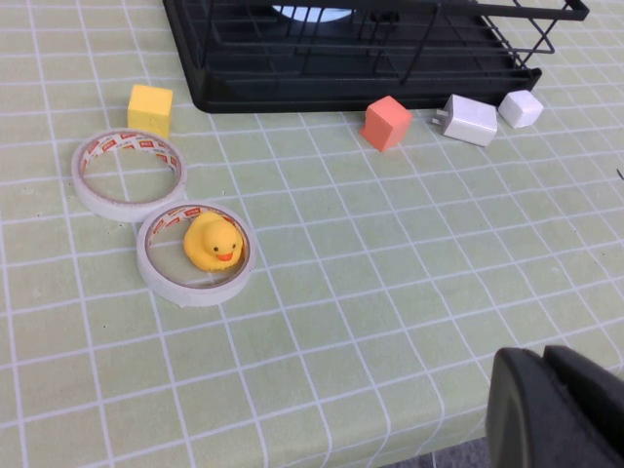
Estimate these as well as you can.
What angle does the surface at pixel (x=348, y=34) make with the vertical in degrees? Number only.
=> 88
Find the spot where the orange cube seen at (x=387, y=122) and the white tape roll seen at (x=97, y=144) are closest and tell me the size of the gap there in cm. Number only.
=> 20
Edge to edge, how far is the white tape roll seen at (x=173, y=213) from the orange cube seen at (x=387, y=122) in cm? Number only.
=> 19
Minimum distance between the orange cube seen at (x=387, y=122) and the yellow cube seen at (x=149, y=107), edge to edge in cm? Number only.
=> 19
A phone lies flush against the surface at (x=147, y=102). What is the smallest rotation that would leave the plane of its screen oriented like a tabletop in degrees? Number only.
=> 3
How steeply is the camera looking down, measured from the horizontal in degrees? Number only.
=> 49
